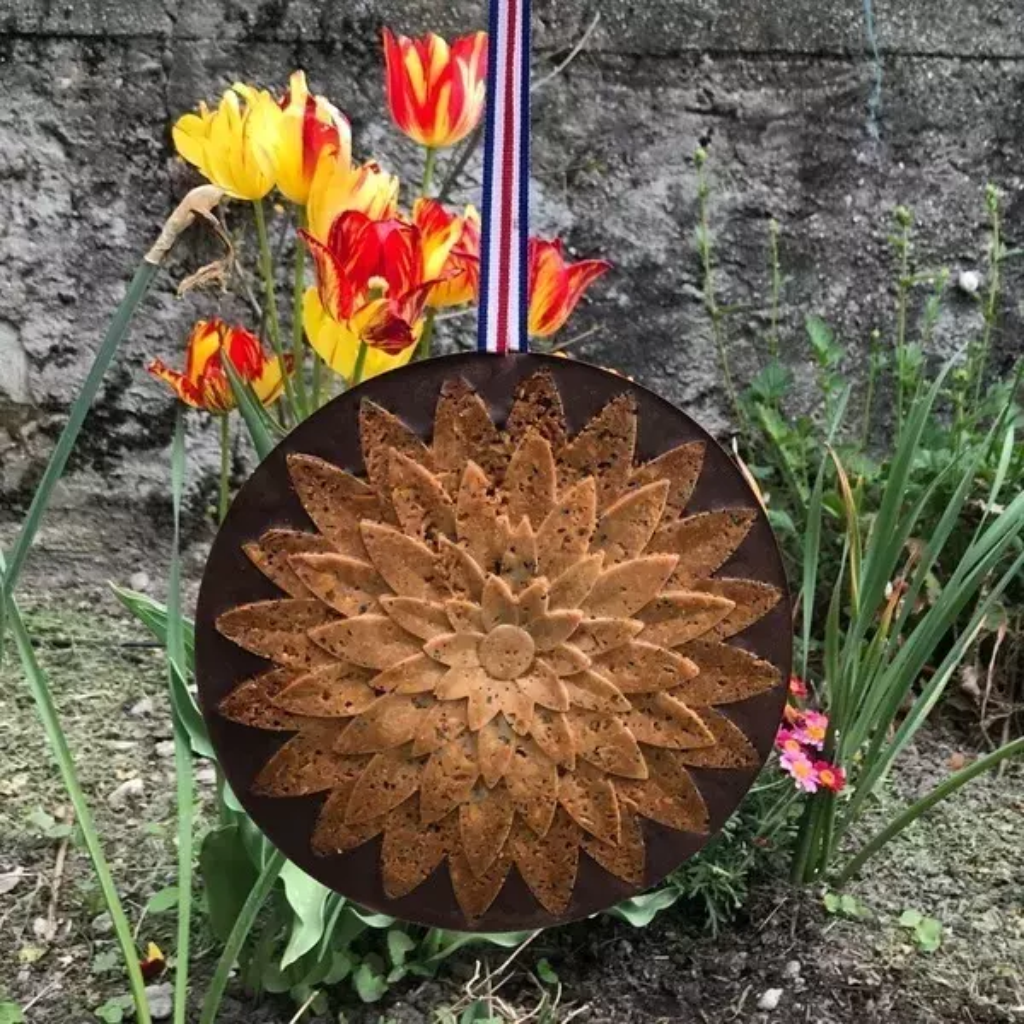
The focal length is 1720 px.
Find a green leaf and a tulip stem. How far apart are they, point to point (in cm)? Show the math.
Green leaf: pixel (226, 878), depth ≈ 100.2 cm
Tulip stem: pixel (273, 306), depth ≈ 93.4 cm
Difference across the image ≈ 32.6 cm
Depth difference = 100.2 − 93.4 = 6.8 cm
Straight-line distance = √(difference across the image² + depth difference²) = √(32.6² + 6.8²) = 33.3 cm
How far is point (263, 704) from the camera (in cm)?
78.0
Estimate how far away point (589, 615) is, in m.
0.78
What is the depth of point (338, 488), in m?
0.77
